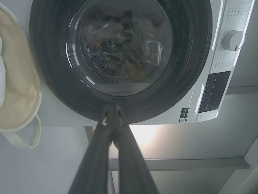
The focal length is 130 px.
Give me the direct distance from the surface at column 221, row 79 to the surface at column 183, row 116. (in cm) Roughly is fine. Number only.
18
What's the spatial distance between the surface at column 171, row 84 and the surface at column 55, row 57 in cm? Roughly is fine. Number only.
36
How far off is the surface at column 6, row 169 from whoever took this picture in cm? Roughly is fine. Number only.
49
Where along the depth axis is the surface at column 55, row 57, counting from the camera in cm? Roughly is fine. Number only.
37
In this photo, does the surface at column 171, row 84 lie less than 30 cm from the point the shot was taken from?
No.
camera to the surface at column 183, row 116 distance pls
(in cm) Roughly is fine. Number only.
53
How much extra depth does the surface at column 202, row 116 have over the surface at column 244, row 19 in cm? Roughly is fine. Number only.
16
